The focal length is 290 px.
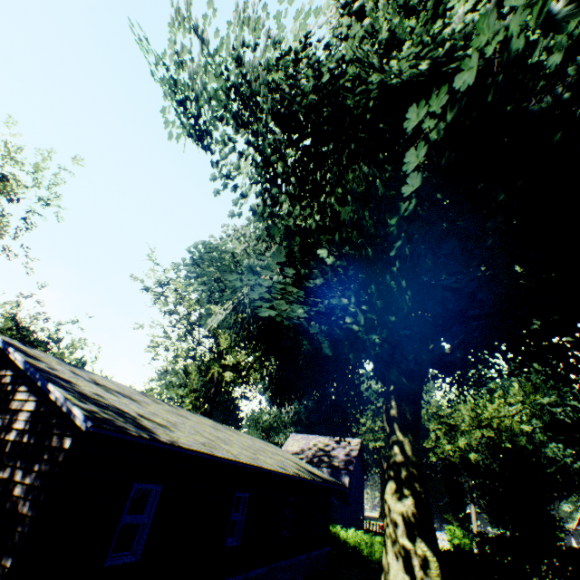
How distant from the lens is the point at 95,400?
7.33 meters

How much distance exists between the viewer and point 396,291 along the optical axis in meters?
6.85

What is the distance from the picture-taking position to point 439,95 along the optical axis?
4719 mm

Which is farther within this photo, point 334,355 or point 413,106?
point 334,355

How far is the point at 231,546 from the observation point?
10.5 metres

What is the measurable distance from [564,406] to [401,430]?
7119 cm

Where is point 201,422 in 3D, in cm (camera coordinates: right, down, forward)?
(-423, 636, 1390)

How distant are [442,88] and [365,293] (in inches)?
170

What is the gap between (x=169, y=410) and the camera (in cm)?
1239

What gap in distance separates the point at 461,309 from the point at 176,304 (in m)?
32.3

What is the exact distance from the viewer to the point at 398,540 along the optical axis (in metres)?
9.85

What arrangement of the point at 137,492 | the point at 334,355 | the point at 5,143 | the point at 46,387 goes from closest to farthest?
the point at 46,387
the point at 334,355
the point at 137,492
the point at 5,143

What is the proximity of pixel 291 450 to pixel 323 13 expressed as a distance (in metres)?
47.3

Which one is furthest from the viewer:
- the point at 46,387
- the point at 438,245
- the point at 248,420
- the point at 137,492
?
the point at 248,420

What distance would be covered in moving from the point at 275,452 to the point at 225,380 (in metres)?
12.4

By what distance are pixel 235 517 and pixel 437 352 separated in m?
9.75

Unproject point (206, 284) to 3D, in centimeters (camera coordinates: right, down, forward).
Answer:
(-396, -28, 1371)

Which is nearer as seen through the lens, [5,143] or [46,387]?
[46,387]

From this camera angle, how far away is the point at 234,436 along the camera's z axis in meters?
15.4

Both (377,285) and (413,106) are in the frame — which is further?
(377,285)

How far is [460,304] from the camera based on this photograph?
8344 mm

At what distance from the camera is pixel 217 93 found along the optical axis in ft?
26.0

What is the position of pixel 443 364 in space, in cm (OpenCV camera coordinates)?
(812, 395, 1534)
